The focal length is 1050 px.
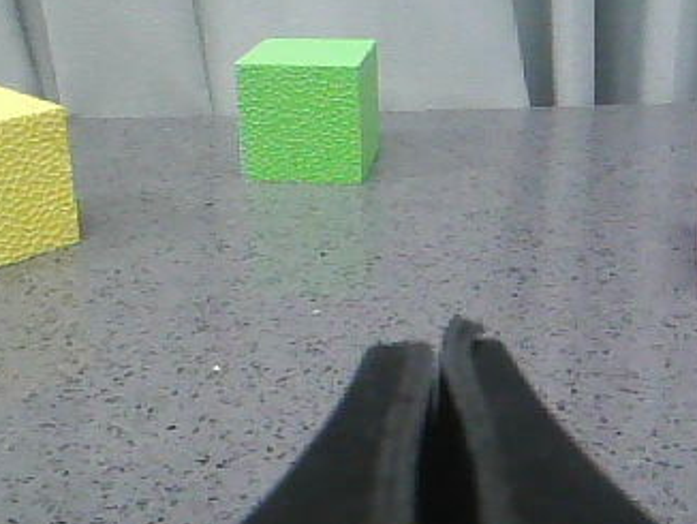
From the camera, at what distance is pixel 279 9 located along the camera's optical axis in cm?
63.2

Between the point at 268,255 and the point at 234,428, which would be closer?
the point at 234,428

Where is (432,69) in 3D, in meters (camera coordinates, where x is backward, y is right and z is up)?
(-0.642, 0.052, 0.119)

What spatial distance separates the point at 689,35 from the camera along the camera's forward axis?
2.096ft

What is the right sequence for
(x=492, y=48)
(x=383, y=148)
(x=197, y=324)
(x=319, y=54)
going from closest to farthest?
(x=197, y=324) < (x=319, y=54) < (x=383, y=148) < (x=492, y=48)

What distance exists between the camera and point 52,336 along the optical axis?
37.8 centimetres

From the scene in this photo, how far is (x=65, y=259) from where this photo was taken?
0.44 metres

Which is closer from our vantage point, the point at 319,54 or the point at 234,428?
the point at 234,428

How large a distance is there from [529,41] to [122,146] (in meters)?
0.26

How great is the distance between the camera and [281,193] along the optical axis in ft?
1.66

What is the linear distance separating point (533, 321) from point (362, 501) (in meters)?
0.29

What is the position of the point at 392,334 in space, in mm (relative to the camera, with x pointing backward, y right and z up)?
(-368, 15, -25)

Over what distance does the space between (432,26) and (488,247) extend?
0.790ft

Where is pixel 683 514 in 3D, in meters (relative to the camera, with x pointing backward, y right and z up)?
(-0.269, 0.085, -0.064)

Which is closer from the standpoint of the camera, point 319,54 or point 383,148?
point 319,54

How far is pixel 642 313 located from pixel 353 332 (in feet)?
0.34

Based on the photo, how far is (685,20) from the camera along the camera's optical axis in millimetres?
632

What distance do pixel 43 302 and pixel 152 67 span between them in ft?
0.87

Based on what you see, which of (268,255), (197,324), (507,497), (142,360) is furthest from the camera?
(268,255)

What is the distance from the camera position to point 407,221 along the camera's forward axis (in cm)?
46.7

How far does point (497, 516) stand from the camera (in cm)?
8.1

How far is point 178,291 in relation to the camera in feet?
1.34

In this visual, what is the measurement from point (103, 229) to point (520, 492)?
1.332 feet
